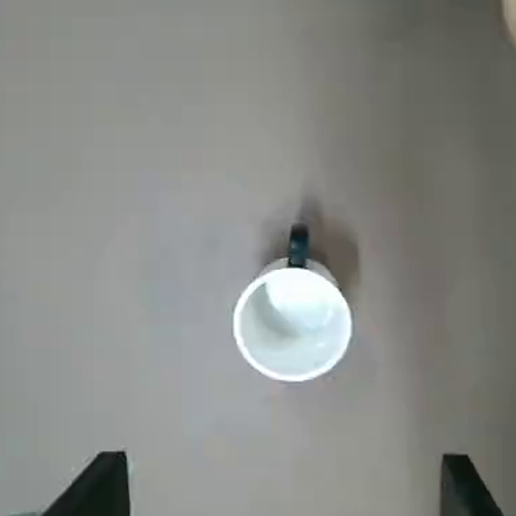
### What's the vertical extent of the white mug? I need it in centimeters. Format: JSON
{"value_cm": 7.8}

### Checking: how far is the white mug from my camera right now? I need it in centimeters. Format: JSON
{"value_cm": 52.0}

